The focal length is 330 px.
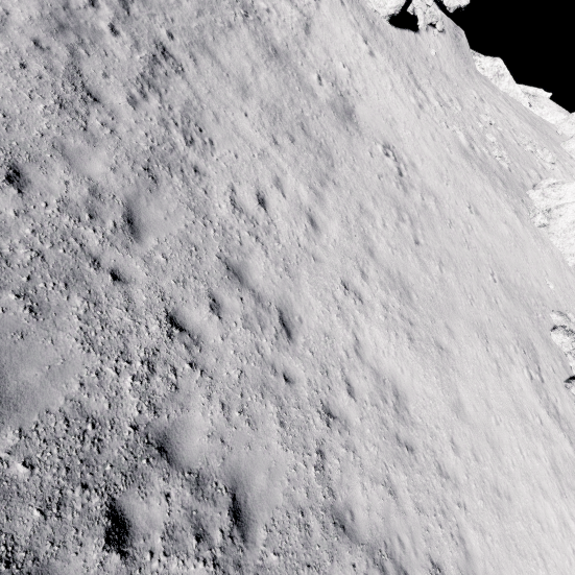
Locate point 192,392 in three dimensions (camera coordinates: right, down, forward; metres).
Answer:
(-1.72, 1.91, 5.87)

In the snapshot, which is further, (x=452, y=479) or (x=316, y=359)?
(x=452, y=479)

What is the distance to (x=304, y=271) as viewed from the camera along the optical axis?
9.63 meters

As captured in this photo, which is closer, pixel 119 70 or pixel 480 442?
pixel 119 70

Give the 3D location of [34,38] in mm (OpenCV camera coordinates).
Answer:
(-5607, -5502, 7390)

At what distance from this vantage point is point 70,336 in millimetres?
5011

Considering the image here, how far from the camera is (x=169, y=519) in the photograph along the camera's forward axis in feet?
15.5

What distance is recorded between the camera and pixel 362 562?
255 inches

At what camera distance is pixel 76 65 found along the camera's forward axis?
7.84m

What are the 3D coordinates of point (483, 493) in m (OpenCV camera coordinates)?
(5.65, 5.97, 9.67)

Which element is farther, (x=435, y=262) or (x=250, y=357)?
(x=435, y=262)

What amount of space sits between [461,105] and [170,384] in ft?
103

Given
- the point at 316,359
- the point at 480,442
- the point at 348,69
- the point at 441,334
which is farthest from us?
the point at 348,69

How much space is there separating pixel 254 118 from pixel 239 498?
37.6 feet

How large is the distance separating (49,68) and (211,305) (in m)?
6.27

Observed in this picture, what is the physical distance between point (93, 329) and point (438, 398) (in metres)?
9.85

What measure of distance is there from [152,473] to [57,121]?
23.0 feet

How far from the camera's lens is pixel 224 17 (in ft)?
46.1

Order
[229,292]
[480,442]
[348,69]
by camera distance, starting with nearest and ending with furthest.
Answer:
1. [229,292]
2. [480,442]
3. [348,69]

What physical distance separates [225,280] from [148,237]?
188cm

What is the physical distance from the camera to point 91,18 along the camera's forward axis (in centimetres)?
897

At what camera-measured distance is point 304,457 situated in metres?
6.77

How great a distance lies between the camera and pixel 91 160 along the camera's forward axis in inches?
269
